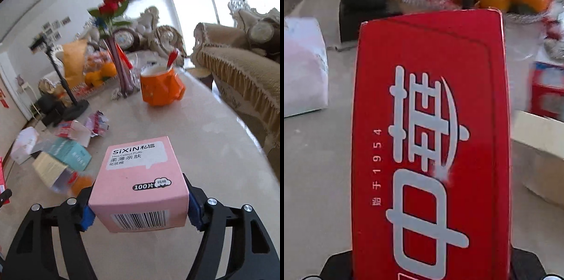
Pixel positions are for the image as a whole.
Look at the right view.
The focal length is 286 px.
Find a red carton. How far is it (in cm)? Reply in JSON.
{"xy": [432, 166], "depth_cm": 8.1}
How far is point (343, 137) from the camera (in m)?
0.246
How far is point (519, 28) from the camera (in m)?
0.489
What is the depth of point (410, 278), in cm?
8.0
